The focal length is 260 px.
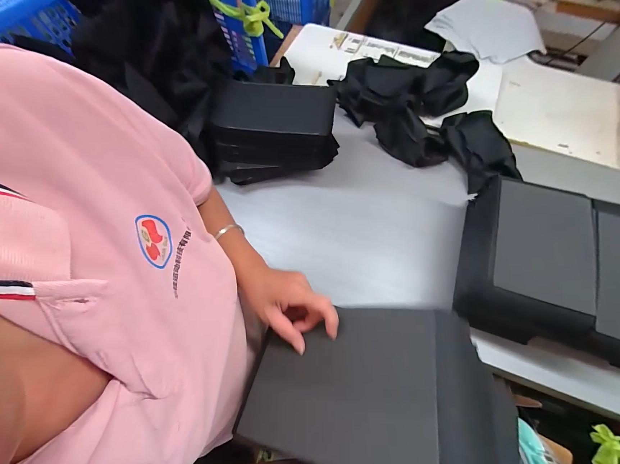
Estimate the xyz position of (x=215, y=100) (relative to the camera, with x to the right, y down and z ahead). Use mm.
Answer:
(-226, -316, 635)

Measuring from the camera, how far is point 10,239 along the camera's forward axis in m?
0.132

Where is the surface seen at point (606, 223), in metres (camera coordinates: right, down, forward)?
(0.531, -0.015, 0.473)

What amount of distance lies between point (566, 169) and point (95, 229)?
0.982m

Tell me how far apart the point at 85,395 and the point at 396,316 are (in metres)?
0.281

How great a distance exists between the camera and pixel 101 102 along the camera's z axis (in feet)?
0.637

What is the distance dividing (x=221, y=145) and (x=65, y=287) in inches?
22.18

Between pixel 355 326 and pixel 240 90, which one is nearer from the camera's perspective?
pixel 355 326

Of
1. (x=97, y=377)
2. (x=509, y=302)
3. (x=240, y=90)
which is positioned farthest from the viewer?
(x=240, y=90)

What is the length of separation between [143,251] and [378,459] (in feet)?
0.853

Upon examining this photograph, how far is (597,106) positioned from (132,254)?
47.86 inches

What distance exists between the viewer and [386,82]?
29.29 inches

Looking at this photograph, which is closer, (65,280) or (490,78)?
(65,280)

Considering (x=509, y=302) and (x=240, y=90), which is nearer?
(x=509, y=302)

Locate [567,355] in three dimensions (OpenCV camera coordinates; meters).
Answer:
(0.524, 0.250, 0.536)

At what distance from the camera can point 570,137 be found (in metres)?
0.748

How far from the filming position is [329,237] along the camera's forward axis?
65.7 cm

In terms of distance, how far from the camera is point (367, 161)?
72.3cm

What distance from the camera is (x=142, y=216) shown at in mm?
218

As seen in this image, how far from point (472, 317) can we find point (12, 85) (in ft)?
2.233

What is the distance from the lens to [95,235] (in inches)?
7.03

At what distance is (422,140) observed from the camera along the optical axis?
0.661 m

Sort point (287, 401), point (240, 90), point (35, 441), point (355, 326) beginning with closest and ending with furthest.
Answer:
1. point (35, 441)
2. point (287, 401)
3. point (355, 326)
4. point (240, 90)
